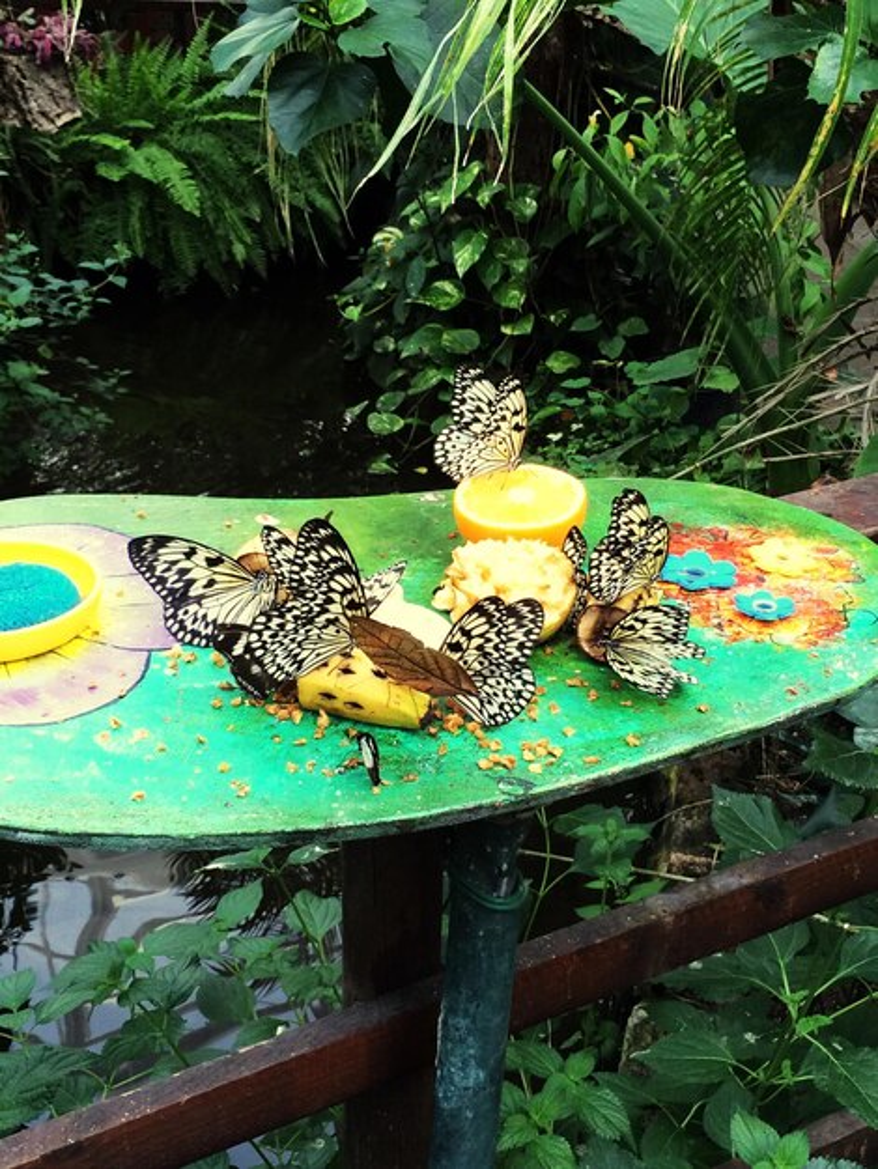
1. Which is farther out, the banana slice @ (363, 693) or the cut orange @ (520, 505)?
The cut orange
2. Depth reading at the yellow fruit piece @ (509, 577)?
108.1 cm
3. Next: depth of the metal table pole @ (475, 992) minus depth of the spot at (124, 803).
14.9 cm
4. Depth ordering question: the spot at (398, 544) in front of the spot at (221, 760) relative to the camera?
No
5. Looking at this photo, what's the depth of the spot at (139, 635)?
107.1 cm
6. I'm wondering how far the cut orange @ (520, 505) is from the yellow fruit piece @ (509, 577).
10.6 cm
